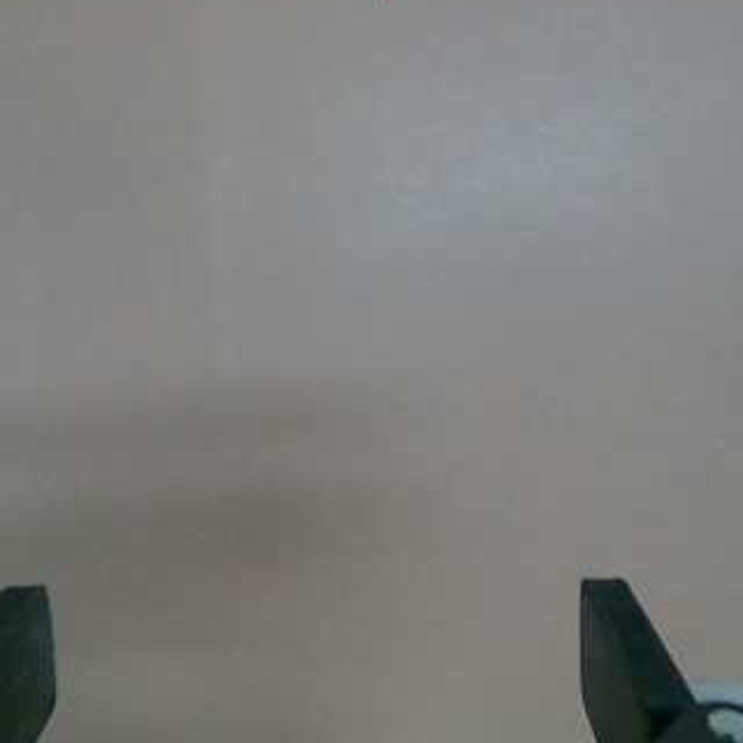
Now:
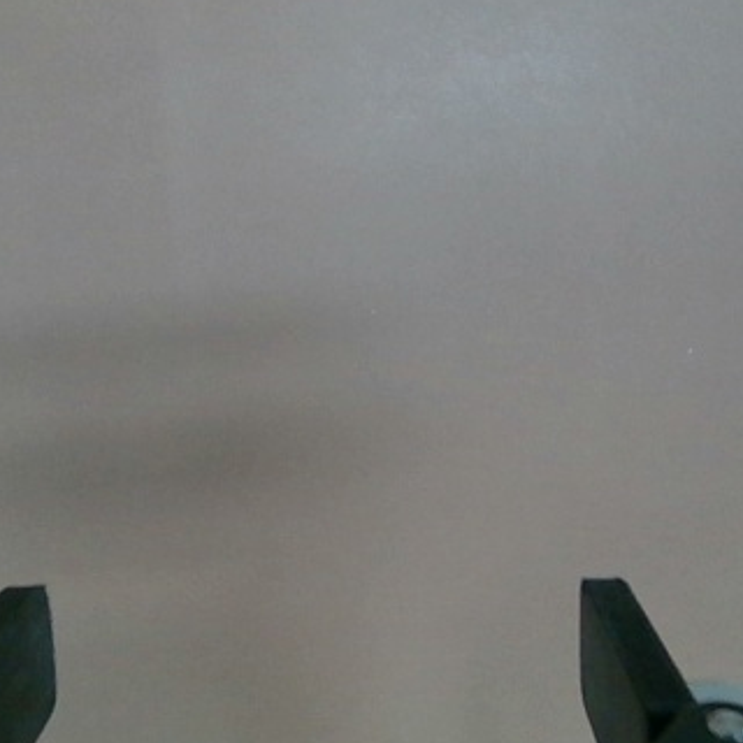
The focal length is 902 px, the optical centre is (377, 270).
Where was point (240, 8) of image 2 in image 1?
[283, 106]
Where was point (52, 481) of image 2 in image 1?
[86, 560]
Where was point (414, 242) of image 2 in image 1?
[445, 331]
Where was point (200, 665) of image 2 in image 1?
out of view
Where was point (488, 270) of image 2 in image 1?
[517, 359]
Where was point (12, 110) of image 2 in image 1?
[65, 199]
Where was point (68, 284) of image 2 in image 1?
[110, 366]
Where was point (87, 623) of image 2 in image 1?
[113, 706]
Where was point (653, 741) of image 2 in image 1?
on the gripper
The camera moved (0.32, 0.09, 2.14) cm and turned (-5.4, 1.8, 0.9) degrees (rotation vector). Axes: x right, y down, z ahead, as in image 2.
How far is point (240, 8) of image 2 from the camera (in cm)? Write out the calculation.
In image 1: (283, 106)
Lens distortion: small
With the camera's turn undone = (283, 106) rotated by (5.4, -1.8, -0.9) degrees = (249, 17)
Parallax in x = 249 - 240 = 9 px, too small to triangulate
Depth ≈ 62.4 cm
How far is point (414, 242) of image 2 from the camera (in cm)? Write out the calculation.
In image 1: (445, 331)
Lens distortion: small
With the camera's turn undone = (445, 331) rotated by (5.4, -1.8, -0.9) degrees = (417, 245)
Parallax in x = 417 - 414 = 3 px, too small to triangulate
Depth ≈ 64.7 cm
